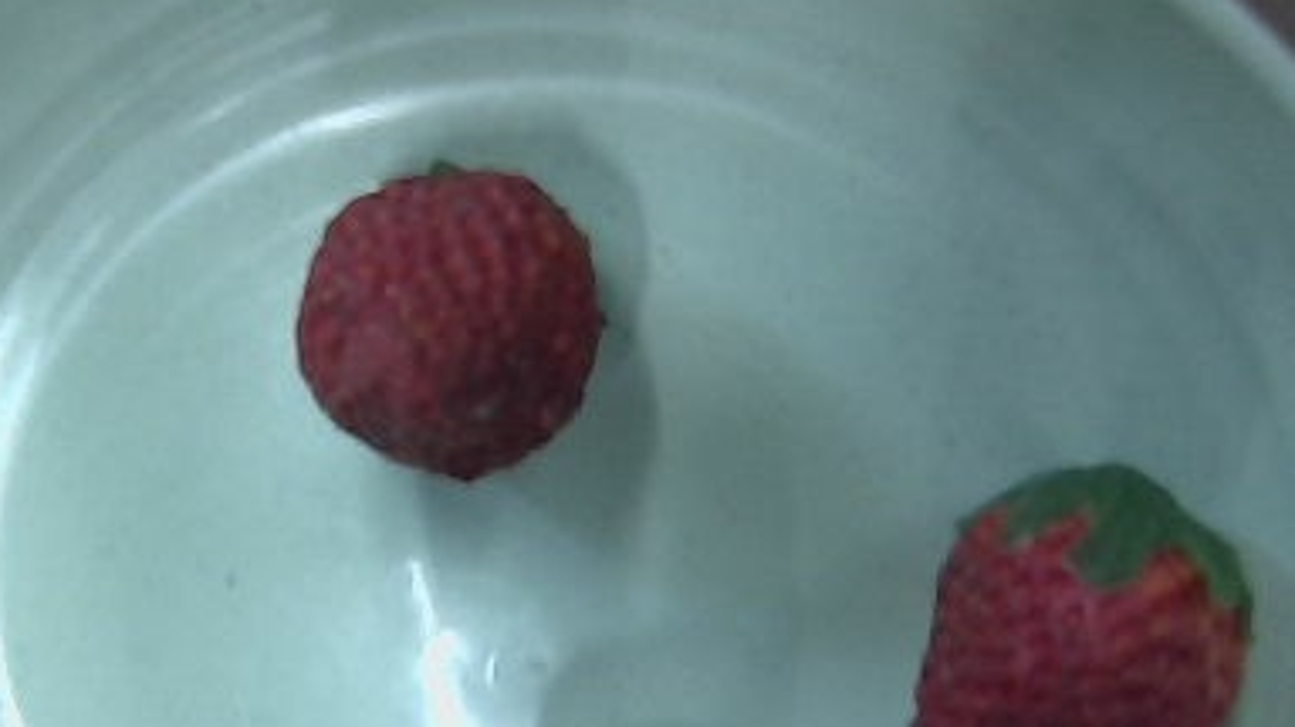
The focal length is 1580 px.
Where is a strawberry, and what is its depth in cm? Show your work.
Location: (1087, 654)
Edges: (925, 660), (1246, 589)
Size in the image = √((1246 - 925)² + (660 - 589)²) = 329 px
Physical size ≈ 3.1 cm
Distance = focal length × physical size / size in the image = 1580 × 3.1 / 329 = 14.9 cm
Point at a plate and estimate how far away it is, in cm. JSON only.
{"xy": [958, 197], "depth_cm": 15.6}
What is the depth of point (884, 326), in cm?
16.5
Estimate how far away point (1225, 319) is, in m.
0.153
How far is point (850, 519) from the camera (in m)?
0.175
